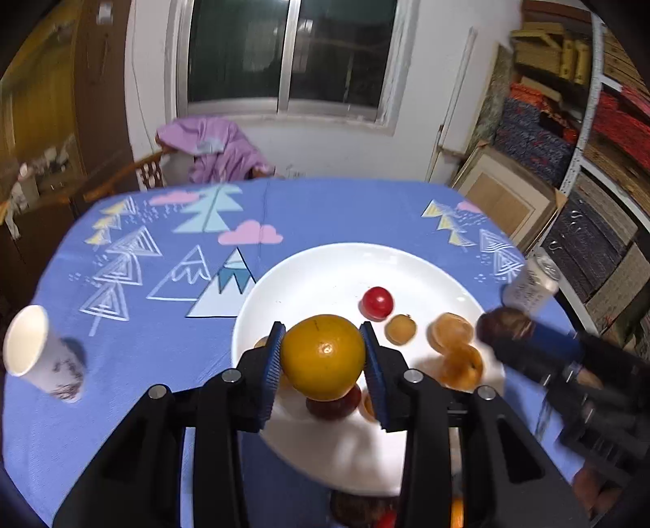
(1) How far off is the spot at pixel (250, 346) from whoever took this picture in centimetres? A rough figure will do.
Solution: 19
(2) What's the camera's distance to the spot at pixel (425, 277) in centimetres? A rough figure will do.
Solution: 28
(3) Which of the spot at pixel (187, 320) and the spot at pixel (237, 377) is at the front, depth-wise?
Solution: spot at pixel (237, 377)
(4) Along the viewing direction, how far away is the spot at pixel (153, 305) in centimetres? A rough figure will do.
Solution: 23
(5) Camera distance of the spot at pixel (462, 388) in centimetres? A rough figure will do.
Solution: 17
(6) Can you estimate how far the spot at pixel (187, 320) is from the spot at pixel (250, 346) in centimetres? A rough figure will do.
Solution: 9
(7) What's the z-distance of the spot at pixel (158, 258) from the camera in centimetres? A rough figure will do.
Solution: 28
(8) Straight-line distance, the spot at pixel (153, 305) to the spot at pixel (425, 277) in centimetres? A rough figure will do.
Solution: 31
